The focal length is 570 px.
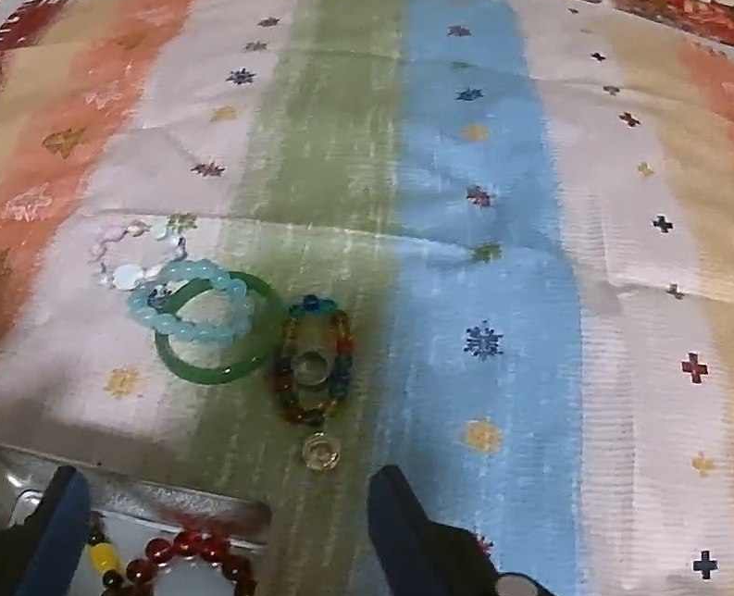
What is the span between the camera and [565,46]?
0.518 meters

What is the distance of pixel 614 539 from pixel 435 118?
31.7cm

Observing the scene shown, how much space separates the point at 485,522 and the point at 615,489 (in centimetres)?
7.6

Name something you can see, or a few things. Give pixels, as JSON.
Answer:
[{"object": "green ring bracelet", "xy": [218, 343]}, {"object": "pale blue bead bracelet", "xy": [191, 301]}]

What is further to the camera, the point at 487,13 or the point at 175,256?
the point at 487,13

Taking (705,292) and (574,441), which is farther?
(705,292)

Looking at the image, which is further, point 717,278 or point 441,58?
point 441,58

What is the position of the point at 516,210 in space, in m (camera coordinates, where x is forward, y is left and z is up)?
(0.376, -0.104, 0.059)

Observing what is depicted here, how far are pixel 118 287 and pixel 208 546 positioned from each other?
0.559ft

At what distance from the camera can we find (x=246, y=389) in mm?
290

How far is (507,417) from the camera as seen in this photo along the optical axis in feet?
0.950

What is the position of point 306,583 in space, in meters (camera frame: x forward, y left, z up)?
(0.234, 0.022, -0.129)

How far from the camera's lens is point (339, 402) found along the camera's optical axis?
0.291m

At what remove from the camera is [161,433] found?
271 millimetres

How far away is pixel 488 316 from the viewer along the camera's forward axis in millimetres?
325

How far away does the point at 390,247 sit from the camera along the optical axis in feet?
1.148

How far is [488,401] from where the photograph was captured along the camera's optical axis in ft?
0.967

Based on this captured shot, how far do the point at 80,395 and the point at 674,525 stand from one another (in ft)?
1.092
